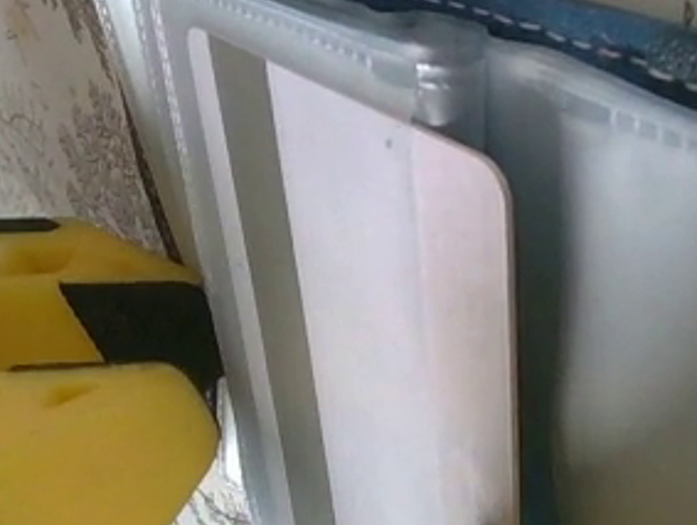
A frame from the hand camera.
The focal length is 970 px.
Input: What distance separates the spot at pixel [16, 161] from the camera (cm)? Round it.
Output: 27
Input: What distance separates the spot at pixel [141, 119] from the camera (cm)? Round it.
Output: 14
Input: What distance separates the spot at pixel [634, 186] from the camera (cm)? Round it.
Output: 7
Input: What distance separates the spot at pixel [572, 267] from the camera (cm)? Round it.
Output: 8
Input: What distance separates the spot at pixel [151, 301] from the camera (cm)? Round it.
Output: 15
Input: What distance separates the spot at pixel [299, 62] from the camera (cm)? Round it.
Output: 9
